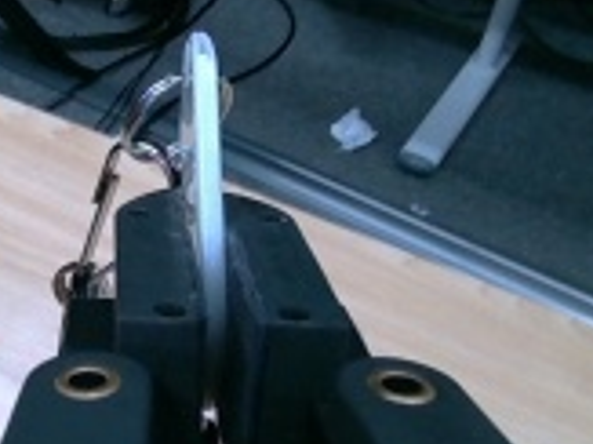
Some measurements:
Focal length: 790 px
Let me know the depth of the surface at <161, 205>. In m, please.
0.119 meters
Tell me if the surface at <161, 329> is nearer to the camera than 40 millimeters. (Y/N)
N
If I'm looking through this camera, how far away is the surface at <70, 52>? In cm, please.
161.9 centimeters
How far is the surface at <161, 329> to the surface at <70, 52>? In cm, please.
164.8 centimeters
